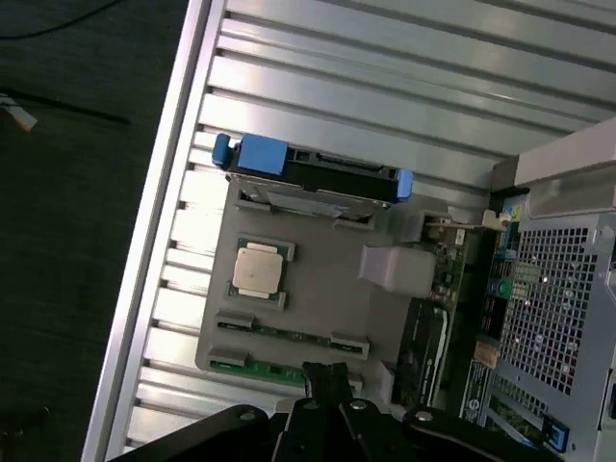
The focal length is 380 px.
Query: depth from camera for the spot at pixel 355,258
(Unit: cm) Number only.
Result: 37.0
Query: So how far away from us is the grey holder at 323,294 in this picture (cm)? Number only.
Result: 36.8
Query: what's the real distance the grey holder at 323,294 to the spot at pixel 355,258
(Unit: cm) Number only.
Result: 4.6
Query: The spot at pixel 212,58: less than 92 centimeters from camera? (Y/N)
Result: Y
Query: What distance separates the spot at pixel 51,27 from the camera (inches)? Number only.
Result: 49.0
